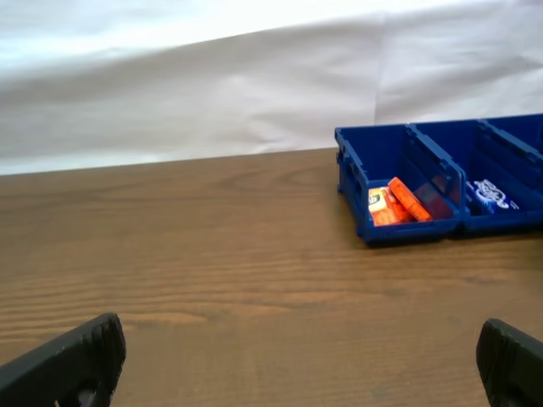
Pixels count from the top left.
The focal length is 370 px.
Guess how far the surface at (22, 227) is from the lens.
Close to 47.6 centimetres.
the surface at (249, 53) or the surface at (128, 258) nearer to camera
The surface at (128, 258) is closest.
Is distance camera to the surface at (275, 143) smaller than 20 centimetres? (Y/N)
N.
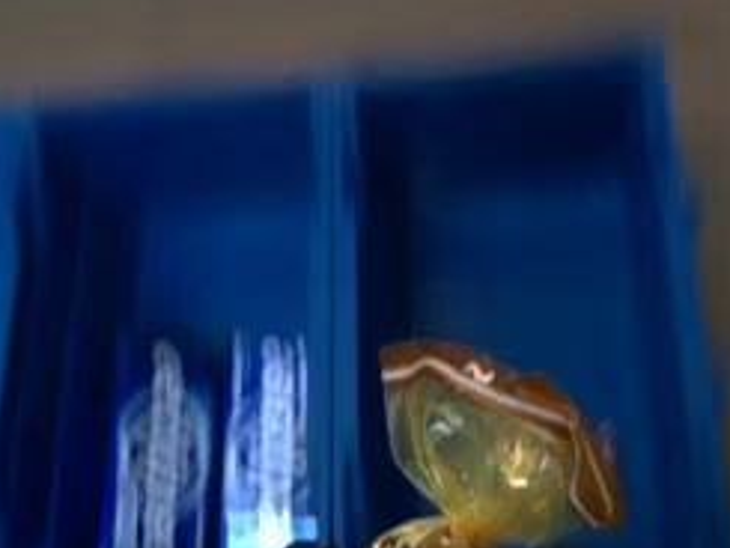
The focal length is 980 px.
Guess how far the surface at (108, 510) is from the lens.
Close to 30.6 centimetres.
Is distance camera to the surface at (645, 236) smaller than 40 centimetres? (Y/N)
Y.
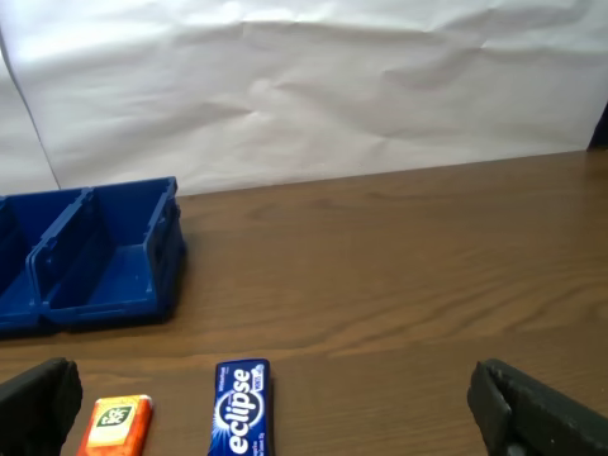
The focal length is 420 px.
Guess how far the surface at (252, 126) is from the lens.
Close to 57.3 centimetres.
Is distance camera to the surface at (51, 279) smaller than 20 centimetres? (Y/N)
N.
